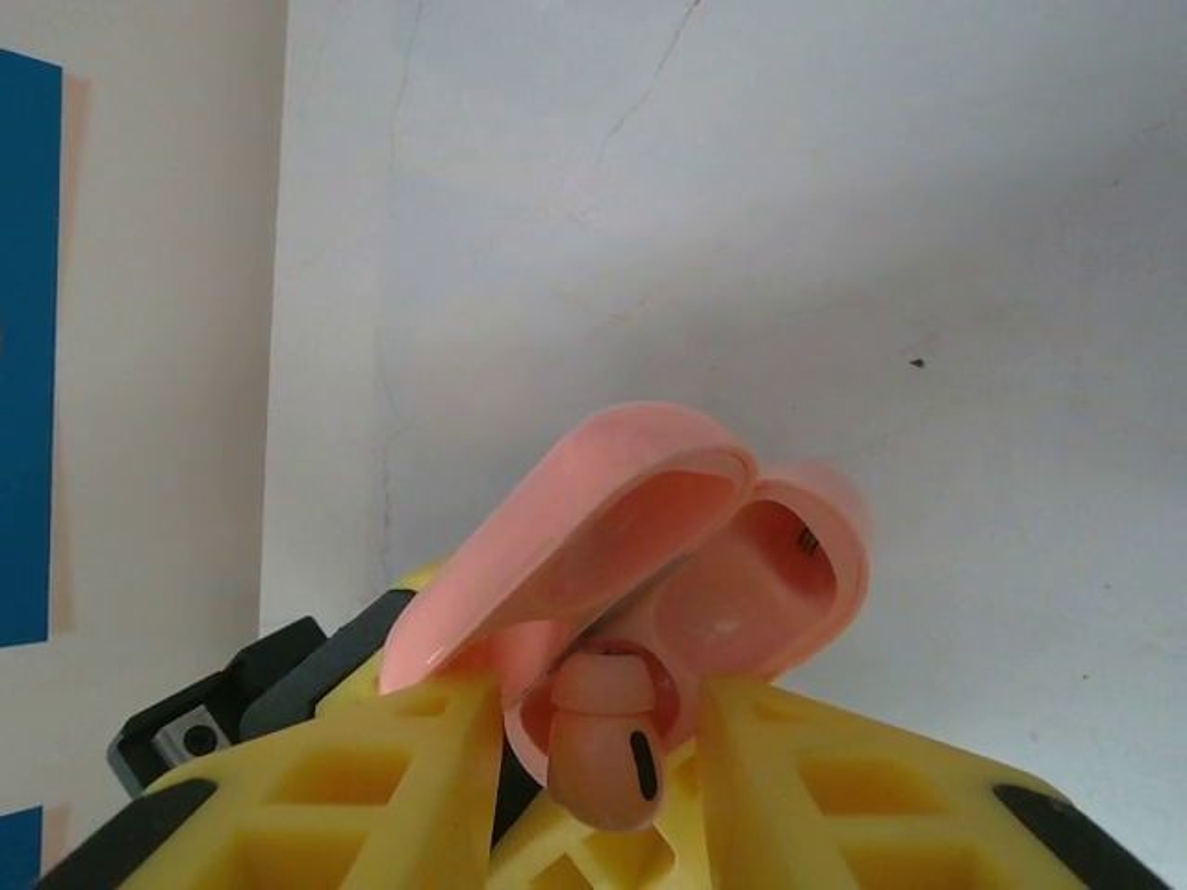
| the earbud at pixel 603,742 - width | 1.4 centimetres |
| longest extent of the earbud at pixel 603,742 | 2.1 centimetres |
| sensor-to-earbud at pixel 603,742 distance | 9.0 centimetres |
